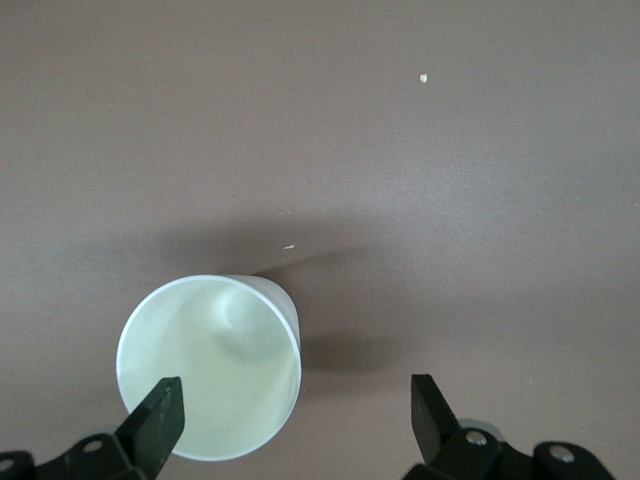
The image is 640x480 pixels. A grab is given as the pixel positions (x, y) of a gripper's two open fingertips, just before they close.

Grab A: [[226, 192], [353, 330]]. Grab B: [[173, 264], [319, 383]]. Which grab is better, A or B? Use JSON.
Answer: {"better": "B", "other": "slips"}

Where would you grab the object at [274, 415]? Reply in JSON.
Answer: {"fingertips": [[164, 277], [296, 412]]}

